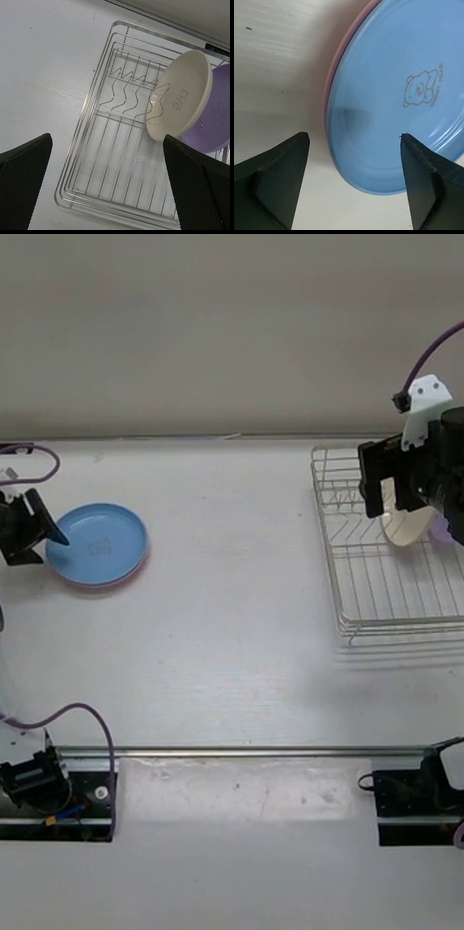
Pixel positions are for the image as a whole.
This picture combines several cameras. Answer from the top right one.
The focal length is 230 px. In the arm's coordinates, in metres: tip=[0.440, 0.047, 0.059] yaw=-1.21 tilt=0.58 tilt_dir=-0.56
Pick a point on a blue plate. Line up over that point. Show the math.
Blue plate: at (434, 70)
Spot straight below the gripper: (339, 119)
Error right in the image ≈ 0.097 m
Error up in the image ≈ 0.019 m
Image right, in the arm's axes = (cos(yaw), sin(yaw)) = (cos(-1.21), sin(-1.21)) = (0.353, -0.936)
Image up, in the arm's axes = (-sin(yaw), cos(yaw)) = (0.936, 0.353)
Move = error right · image right + error up · image up = 0.097 · (0.353, -0.936) + 0.019 · (0.936, 0.353) = (0.052, -0.084) m
Goal = tip + move = (0.440, 0.047) + (0.052, -0.084) = (0.492, -0.037) m
Distance to move = √(0.052² + (-0.084)²) = 0.099 m
Lined up before the move (within 0.02 m)? 0.099 ≥ 0.02, so no
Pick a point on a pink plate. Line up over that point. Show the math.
Pink plate: at (349, 38)
Spot straight below the gripper: (339, 119)
Error right in the image ≈ 0.005 m
Error up in the image ≈ 0.061 m
Image right, in the arm's axes = (cos(yaw), sin(yaw)) = (cos(-1.21), sin(-1.21)) = (0.353, -0.936)
Image up, in the arm's axes = (-sin(yaw), cos(yaw)) = (0.936, 0.353)
Move = error right · image right + error up · image up = 0.005 · (0.353, -0.936) + 0.061 · (0.936, 0.353) = (0.059, 0.017) m
Goal = tip + move = (0.440, 0.047) + (0.059, 0.017) = (0.499, 0.064) m
Distance to move = √(0.059² + 0.017²) = 0.061 m
Lined up before the move (within 0.02 m)? 0.061 ≥ 0.02, so no
